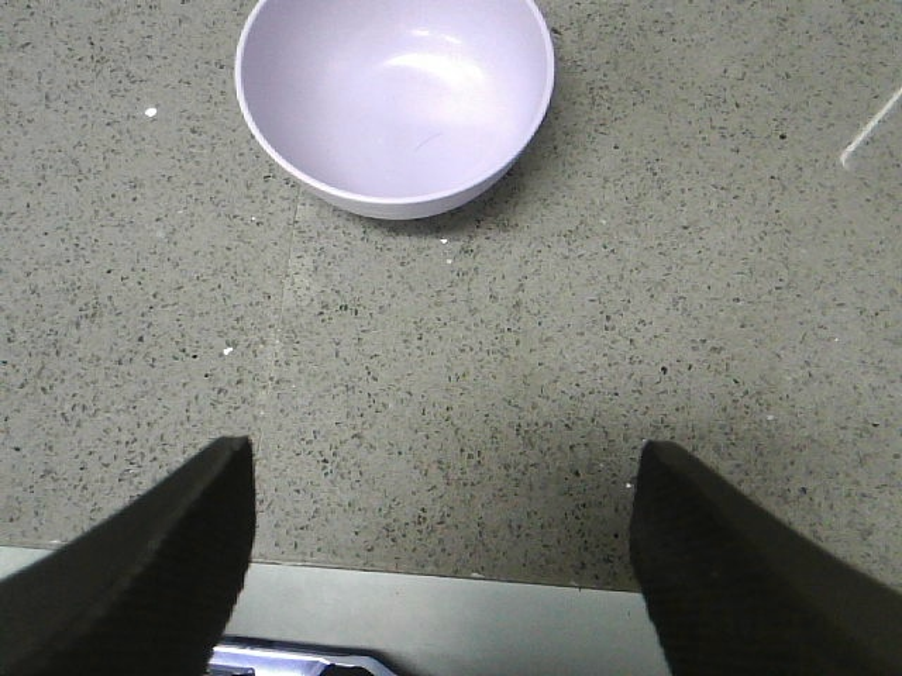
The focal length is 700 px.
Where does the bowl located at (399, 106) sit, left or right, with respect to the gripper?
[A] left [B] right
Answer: A
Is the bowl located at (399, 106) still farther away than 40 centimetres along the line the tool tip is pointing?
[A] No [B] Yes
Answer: A
